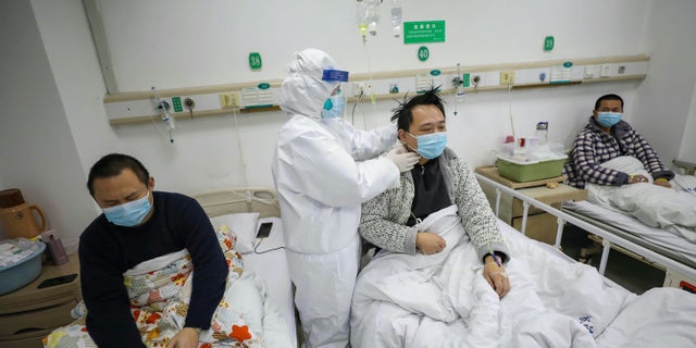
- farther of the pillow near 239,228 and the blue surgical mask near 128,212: the pillow
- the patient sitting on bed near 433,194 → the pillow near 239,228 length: 1.0 meters
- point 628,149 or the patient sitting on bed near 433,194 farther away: point 628,149
